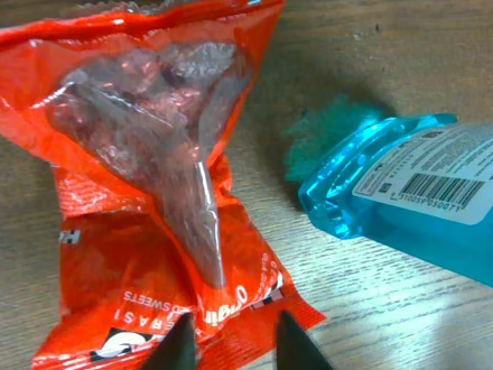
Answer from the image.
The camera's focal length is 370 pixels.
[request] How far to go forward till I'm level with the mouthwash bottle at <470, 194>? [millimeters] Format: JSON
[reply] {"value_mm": 19}
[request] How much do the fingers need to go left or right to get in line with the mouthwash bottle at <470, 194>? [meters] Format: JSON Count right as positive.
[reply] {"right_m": 0.064}
